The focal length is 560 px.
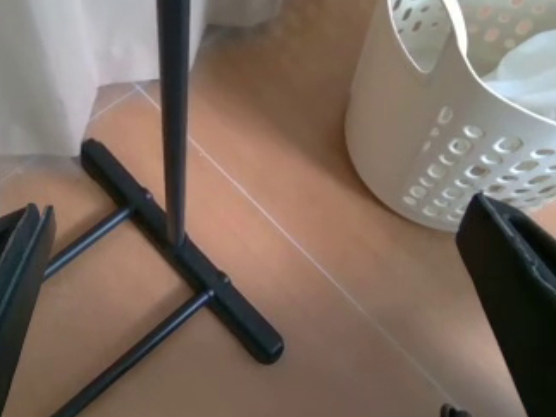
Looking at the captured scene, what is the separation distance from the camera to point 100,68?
822 mm

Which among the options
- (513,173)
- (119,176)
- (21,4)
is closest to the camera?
(21,4)

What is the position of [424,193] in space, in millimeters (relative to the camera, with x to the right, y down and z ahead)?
(187, -18, 762)

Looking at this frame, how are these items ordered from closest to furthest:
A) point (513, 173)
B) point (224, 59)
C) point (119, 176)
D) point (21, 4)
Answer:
point (21, 4) < point (513, 173) < point (119, 176) < point (224, 59)

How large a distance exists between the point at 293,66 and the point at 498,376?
568mm

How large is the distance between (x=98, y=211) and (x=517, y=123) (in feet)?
1.777

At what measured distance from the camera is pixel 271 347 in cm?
72.1

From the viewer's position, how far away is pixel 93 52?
31.14 inches

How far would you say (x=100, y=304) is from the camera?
2.421ft

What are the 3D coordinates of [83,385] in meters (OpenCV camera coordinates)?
(-0.250, 0.226, 0.689)

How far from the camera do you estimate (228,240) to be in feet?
2.650

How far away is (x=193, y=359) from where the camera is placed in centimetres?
72.7

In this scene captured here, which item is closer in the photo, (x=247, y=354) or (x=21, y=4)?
(x=21, y=4)

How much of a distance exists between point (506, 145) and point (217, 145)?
16.71 inches

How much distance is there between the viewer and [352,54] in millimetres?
994

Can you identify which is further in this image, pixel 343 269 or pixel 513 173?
pixel 343 269

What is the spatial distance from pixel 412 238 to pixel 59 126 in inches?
20.64

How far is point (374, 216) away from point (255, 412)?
13.28 inches

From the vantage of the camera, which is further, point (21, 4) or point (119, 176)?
point (119, 176)

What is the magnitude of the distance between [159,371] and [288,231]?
10.68 inches

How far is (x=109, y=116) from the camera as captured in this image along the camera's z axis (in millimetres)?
865

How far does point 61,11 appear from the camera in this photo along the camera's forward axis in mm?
630

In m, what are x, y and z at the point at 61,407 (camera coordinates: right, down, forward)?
(-0.273, 0.250, 0.670)
